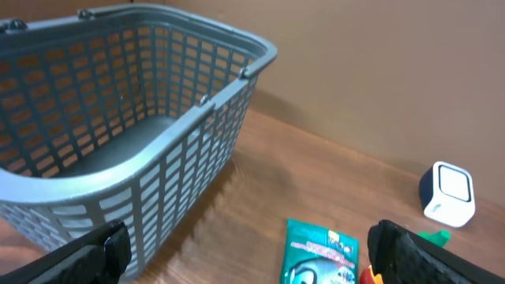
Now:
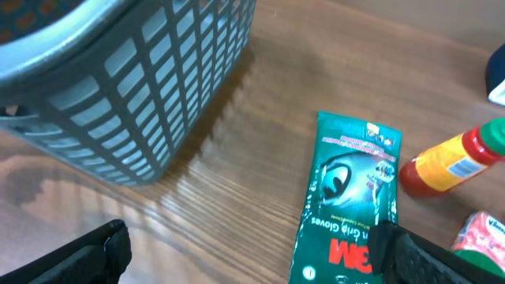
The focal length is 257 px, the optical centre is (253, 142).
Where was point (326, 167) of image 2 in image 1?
[294, 271]
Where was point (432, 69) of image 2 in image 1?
[378, 187]
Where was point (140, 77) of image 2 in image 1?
[156, 187]
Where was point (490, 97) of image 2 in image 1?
[425, 213]
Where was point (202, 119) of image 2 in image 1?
[185, 219]
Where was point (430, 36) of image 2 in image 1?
[375, 161]
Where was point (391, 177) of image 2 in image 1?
[352, 282]
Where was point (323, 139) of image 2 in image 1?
[291, 244]
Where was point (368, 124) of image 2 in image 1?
[330, 232]
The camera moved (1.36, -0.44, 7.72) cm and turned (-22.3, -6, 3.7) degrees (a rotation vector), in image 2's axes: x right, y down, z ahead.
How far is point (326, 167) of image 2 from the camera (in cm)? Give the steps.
Same point in image 1: (294, 271)
Lens distortion: small
Without the rotation = (294, 271) rotated by (22.3, 6, -3.7) degrees = (321, 160)
Parallax in y = 160 - 167 = -7 px, too small to triangulate
Depth ≈ 37.8 cm
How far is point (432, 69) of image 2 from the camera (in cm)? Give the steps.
Same point in image 1: (378, 187)
Lens distortion: small
Without the rotation = (378, 187) rotated by (22.3, 6, -3.7) degrees = (415, 75)
Parallax in x = 415 - 432 = -17 px
Pixels from centre = 415 - 253 = 162 px
Depth = (focal length * move right - pixels from centre * move ahead) / parallax = (257 * 1.36 - 162 * 7.72) / (-17) = (349.52 - 1250.64) / (-17) = -901.12 / (-17) = 53.0 cm
